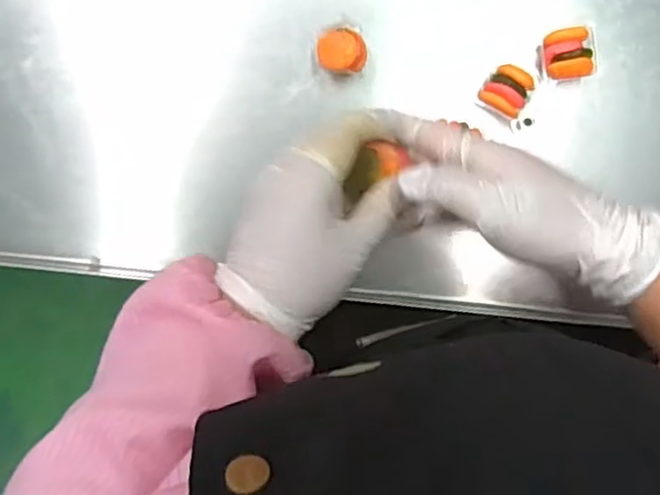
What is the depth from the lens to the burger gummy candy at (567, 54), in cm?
47.4
